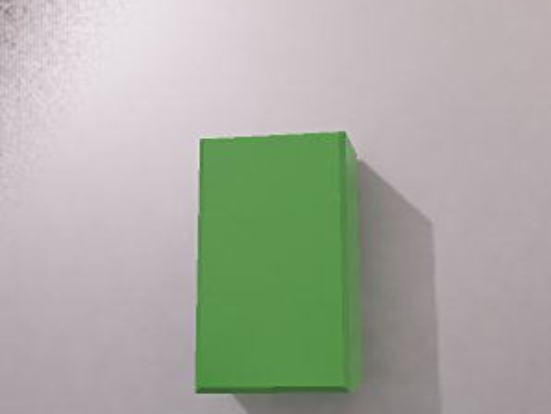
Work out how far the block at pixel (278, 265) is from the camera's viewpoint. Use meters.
0.146 meters
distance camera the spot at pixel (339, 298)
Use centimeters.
14.3 centimeters
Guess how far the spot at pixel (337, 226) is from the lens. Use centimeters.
14.5 centimeters
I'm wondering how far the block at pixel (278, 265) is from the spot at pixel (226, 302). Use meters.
0.012 meters
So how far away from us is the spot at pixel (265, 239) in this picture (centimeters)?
14.8 centimeters
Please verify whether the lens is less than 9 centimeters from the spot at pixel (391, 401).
no
